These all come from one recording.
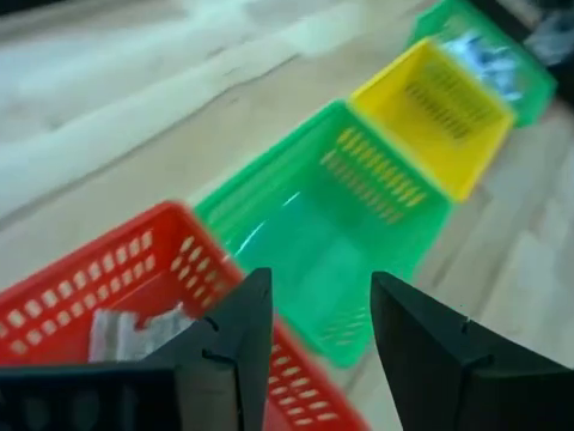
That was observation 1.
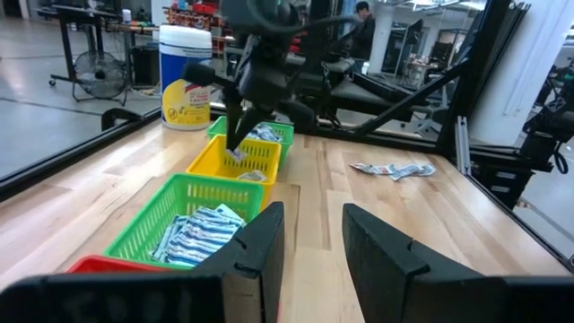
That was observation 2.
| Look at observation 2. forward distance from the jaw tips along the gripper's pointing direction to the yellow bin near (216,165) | 376mm |
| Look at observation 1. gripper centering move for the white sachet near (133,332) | 93mm left, then 69mm down |
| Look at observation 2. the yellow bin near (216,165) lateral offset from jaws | 138mm left |
